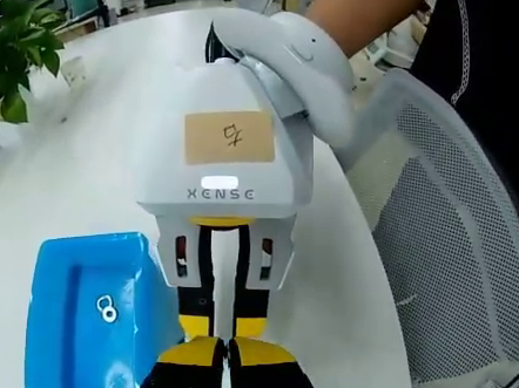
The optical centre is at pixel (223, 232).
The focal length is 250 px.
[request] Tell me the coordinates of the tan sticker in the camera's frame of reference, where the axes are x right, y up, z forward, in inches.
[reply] (-0.1, 1.0, 2.7)
